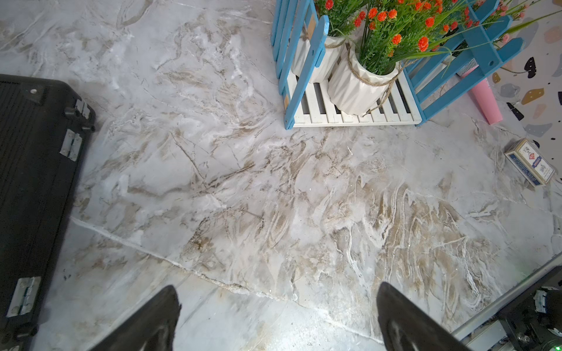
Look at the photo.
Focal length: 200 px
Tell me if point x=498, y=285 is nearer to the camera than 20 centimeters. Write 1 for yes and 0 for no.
0
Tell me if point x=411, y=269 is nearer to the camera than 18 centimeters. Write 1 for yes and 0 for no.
0
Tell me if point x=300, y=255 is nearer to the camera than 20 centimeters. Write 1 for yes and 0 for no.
0
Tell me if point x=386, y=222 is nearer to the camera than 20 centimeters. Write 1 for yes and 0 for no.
0
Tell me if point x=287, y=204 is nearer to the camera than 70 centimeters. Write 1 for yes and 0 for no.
1
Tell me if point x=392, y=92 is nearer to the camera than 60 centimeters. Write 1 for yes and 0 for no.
1
